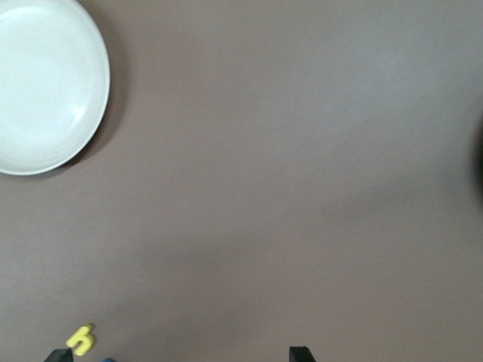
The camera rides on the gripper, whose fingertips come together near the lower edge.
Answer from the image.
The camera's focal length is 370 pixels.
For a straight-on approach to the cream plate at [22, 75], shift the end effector 7.5 inches left and 7.4 inches up.
